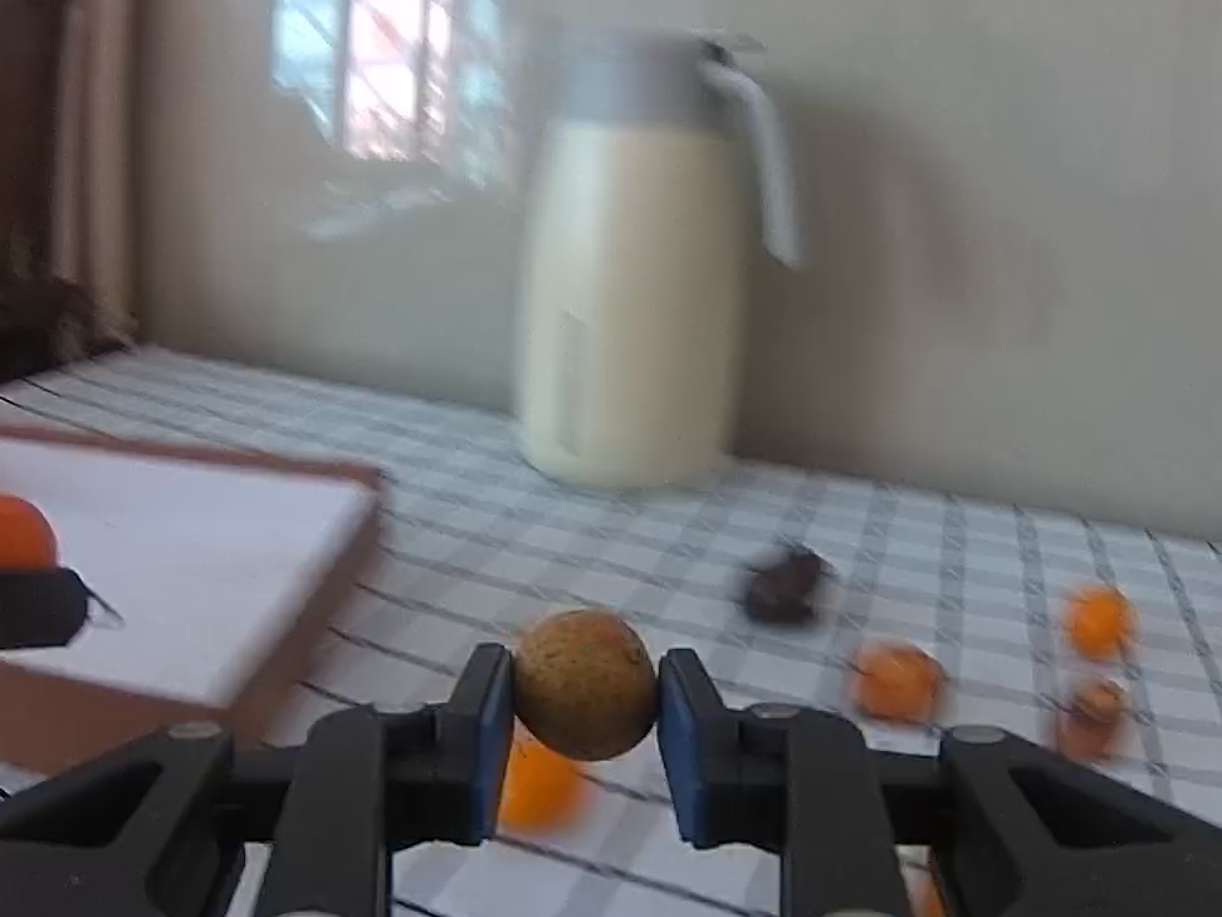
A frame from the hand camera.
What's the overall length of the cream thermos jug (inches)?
Around 10.4in long.

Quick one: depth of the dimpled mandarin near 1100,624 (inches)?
It's 15.1in away.

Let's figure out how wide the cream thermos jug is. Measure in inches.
5.2in wide.

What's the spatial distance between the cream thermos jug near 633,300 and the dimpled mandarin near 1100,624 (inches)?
roughly 11.9in

